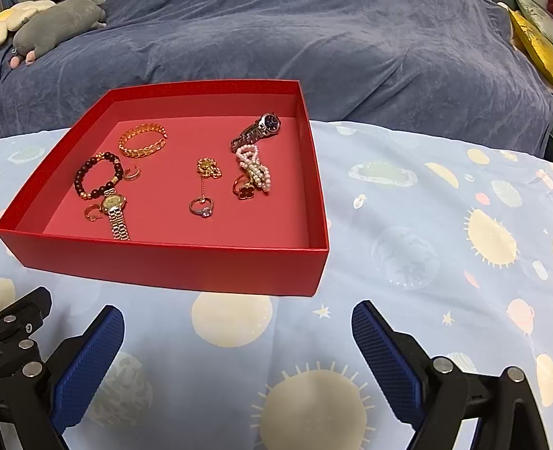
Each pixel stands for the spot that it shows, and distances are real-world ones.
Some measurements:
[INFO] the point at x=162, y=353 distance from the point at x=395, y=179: 247 mm
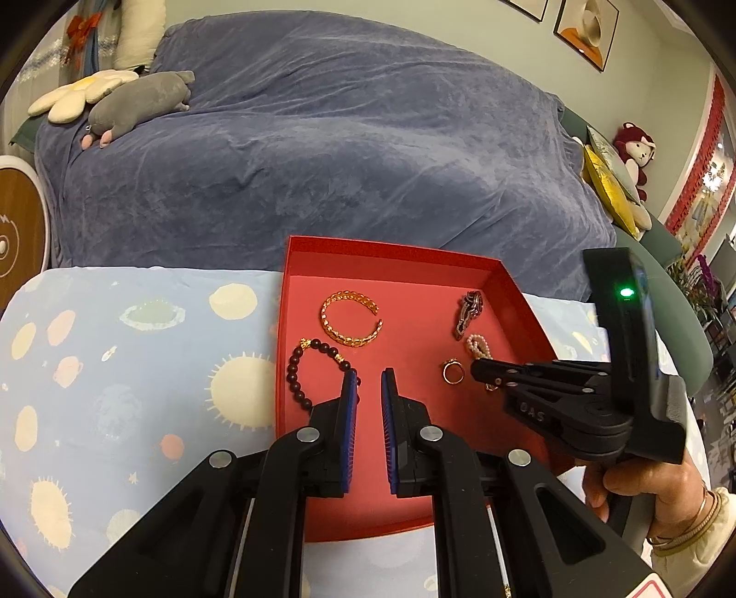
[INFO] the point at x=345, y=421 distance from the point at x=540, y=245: 969 mm
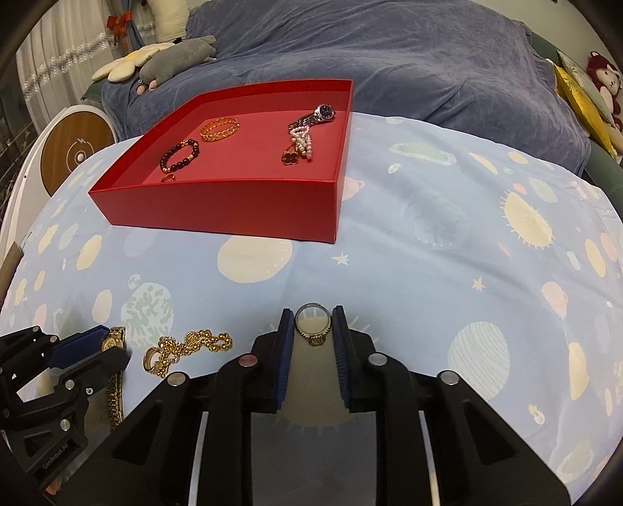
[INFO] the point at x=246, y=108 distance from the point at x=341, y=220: 264 mm
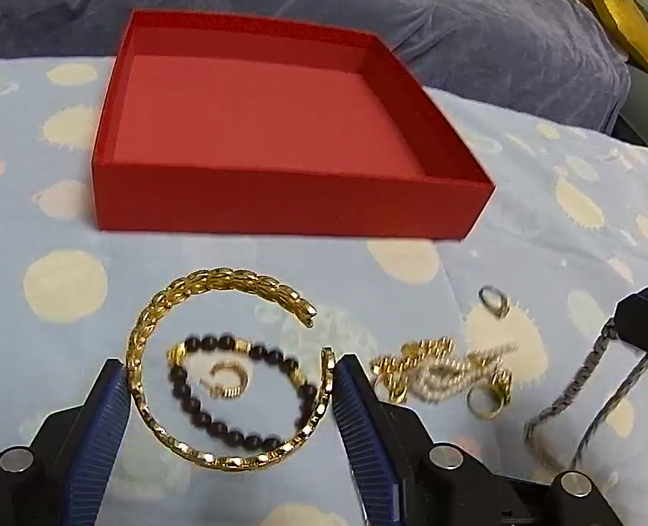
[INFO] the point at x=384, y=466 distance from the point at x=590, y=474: 219 mm
